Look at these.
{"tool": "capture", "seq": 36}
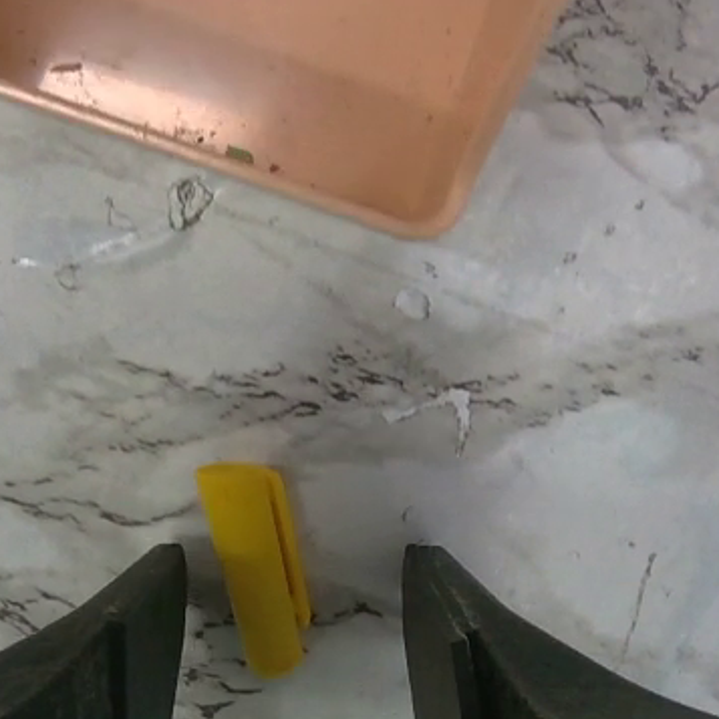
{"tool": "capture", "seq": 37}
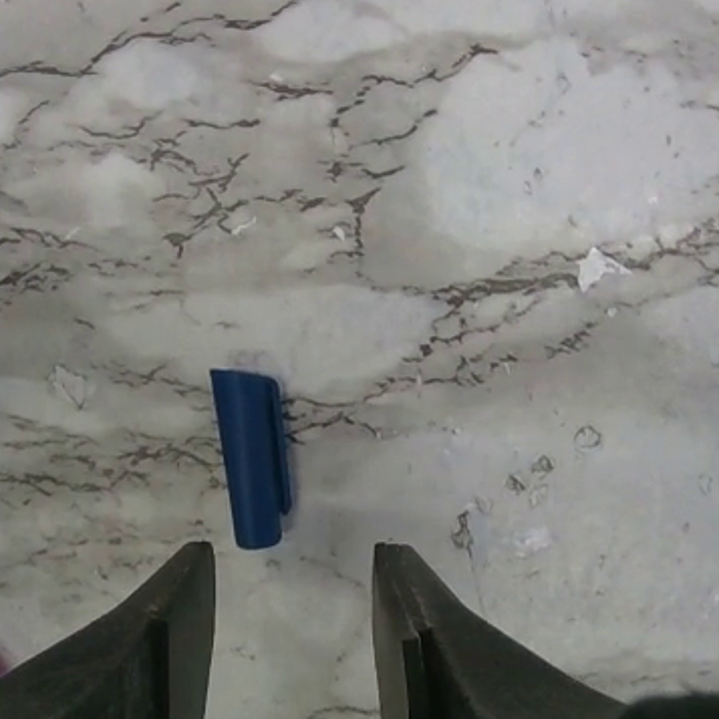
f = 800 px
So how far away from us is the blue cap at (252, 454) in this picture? ~7.0 in.
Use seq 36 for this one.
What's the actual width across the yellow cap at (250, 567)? ~0.6 in.
